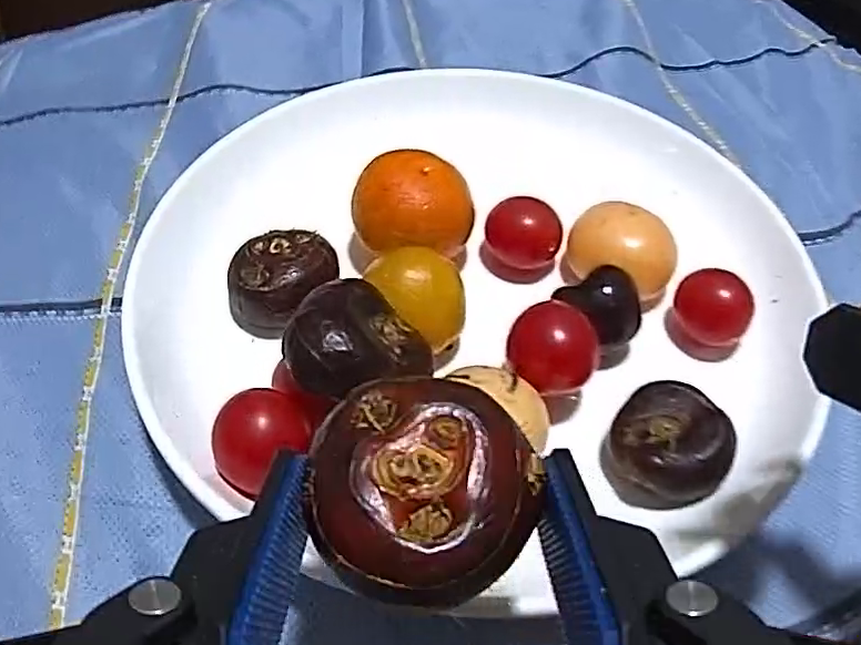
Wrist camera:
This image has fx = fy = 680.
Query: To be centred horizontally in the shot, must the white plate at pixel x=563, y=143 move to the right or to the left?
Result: left
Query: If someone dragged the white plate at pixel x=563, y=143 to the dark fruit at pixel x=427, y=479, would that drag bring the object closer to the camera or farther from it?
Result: closer
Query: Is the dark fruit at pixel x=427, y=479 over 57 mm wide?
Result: no
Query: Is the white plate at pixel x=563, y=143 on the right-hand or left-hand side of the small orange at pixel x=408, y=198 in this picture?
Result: right
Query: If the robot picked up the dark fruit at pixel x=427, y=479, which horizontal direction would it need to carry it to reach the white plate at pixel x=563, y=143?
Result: right
